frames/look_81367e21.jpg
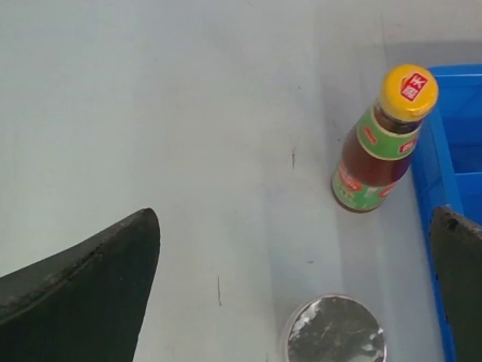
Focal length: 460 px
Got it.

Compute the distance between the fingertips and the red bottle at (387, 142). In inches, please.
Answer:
about 6.5 in
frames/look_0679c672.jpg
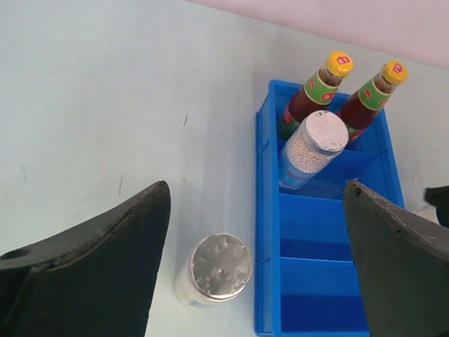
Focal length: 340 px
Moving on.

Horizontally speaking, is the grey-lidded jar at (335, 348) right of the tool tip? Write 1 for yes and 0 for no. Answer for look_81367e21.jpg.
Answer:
1
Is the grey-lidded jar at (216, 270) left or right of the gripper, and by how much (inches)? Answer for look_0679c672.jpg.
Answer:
1.4 in to the left
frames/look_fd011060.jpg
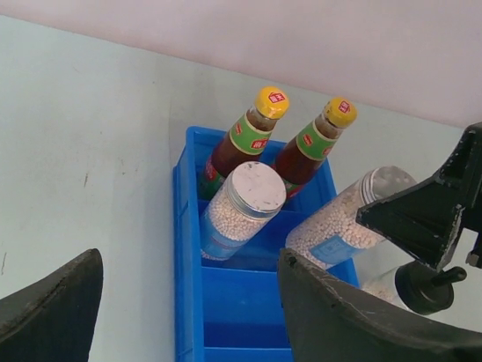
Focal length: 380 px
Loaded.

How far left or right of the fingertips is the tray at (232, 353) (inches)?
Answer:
1.7 in to the right
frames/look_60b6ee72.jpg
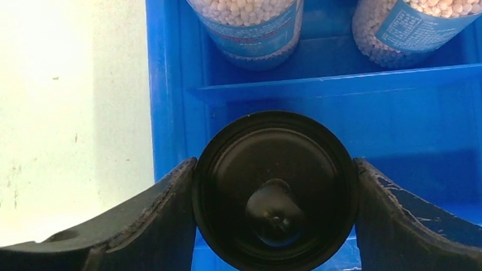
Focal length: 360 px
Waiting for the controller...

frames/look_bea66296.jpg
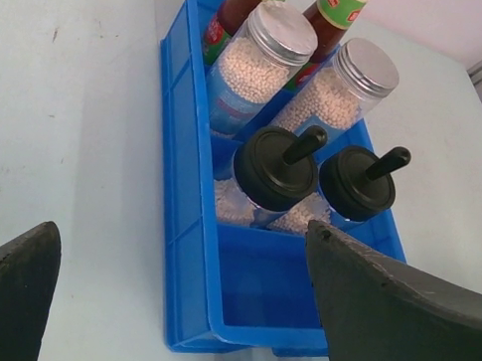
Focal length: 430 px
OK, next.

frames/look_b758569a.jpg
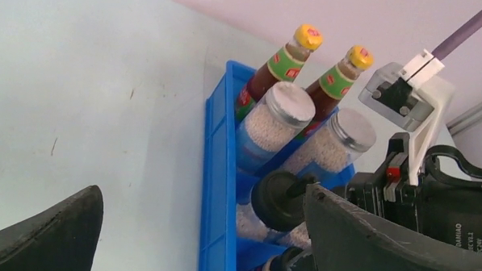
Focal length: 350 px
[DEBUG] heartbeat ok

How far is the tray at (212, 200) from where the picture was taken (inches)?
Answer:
about 16.4 in
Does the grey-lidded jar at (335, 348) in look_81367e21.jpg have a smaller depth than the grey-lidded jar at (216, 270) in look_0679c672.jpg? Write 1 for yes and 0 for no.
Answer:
1
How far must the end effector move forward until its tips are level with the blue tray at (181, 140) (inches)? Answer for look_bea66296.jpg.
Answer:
about 7.4 in
